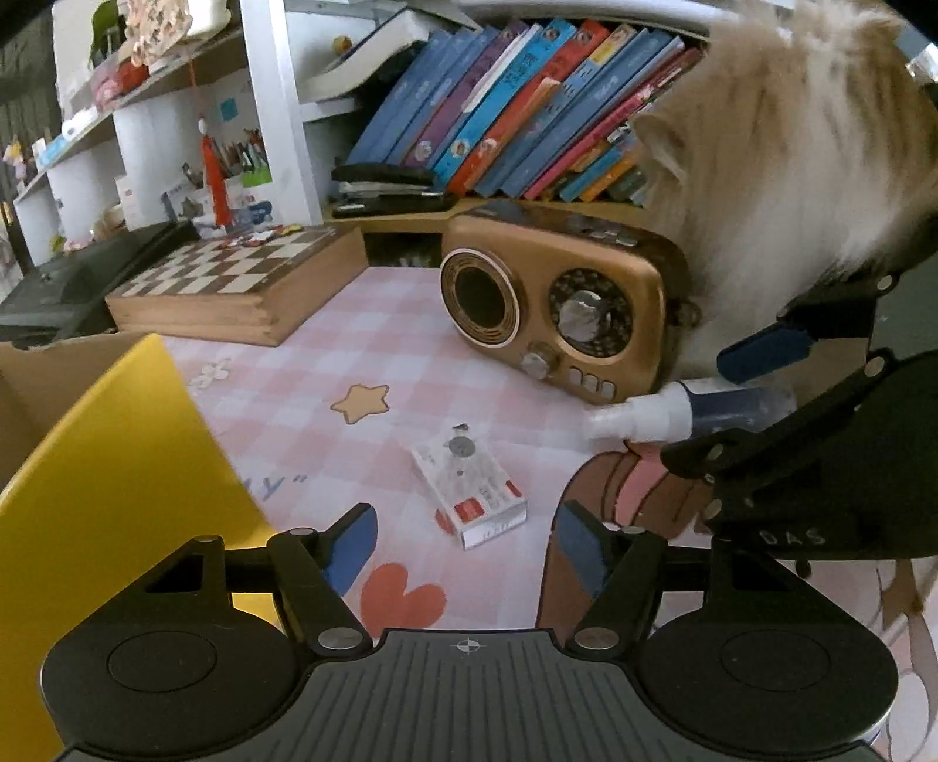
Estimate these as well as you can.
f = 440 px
Input: Does the small white carton surpass 0.02 m in width?
Output: yes
Input: What is the depth value of the yellow box?
Output: 0.080 m
